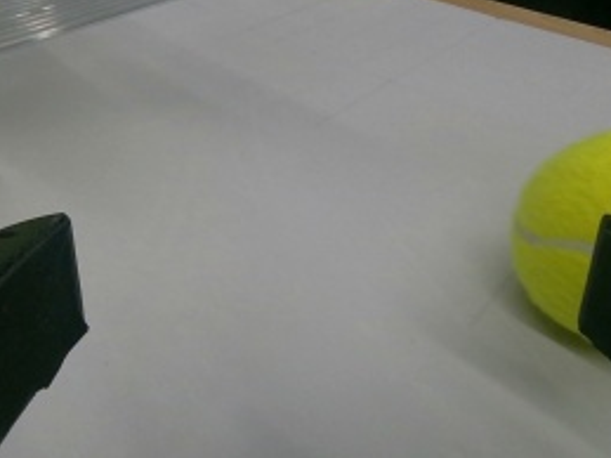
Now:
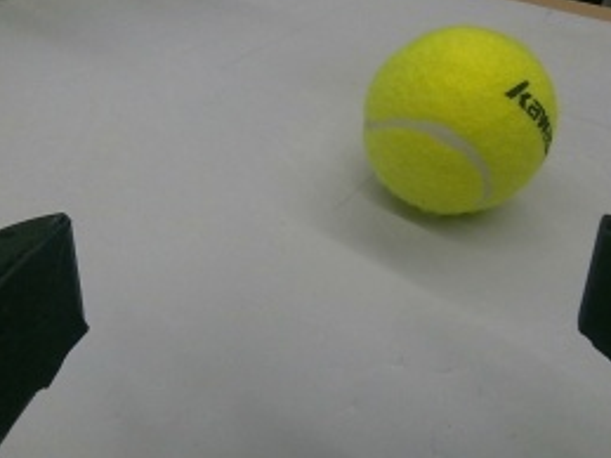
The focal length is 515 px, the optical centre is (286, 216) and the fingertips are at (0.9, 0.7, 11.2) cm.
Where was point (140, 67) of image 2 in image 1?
[225, 120]
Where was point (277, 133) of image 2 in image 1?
[389, 215]
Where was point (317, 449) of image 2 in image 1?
out of view
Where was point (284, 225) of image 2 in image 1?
[414, 343]
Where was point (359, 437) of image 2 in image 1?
out of view
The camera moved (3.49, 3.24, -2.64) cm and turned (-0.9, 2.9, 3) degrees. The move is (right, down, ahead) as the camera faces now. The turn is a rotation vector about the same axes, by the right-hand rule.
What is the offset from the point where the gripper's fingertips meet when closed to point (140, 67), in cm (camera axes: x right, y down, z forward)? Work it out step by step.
Match in image 1: (225, 120)
Lens distortion: small
Without the rotation = (225, 120) rotated by (0.9, -2.9, -3) degrees = (193, 115)
Parallax in x = 193 - 140 = 53 px
Pixels from centre = 193 - 286 = -93 px
Depth = (focal length * move right - pixels from centre * move ahead) / parallax = (515 * 3.49 - (-93) * (-2.64)) / 53 = (1797.35 - 245.52) / 53 = 1551.83 / 53 = 29.3 cm
Right of the camera = (x - centre x) * depth / focal length = (140 - 286) * 29.3 / 515 = -8.3 cm
Down from the camera = (y - centre y) * depth / focal length = (67 - 216) * 29.3 / 515 = -8.5 cm
Offset = (right, down, depth) - fingertips = (-8.3, -8.5, 29.3) - (0.9, 0.7, 11.2) = (-9.2, -9.2, 18.1) cm
Between the fingers? no
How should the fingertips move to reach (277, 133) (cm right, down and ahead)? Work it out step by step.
Match in image 1: (389, 215)
Lens distortion: small
Without the rotation = (389, 215) rotated by (0.9, -2.9, -3) degrees = (362, 202)
Parallax in x = 362 - 277 = 85 px
Pixels from centre = 362 - 286 = 76 px
Depth = (focal length * move right - pixels from centre * move ahead) / parallax = (515 * 3.49 - 76 * (-2.64)) / 85 = (1797.35 - (-200.64)) / 85 = 1997.99 / 85 = 23.5 cm
Right of the camera = (x - centre x) * depth / focal length = (277 - 286) * 23.5 / 515 = -0.4 cm
Down from the camera = (y - centre y) * depth / focal length = (133 - 216) * 23.5 / 515 = -3.8 cm
Offset = (right, down, depth) - fingertips = (-0.4, -3.8, 23.5) - (0.9, 0.7, 11.2) = (-1.3, -4.5, 12.3) cm
Between the fingers? no
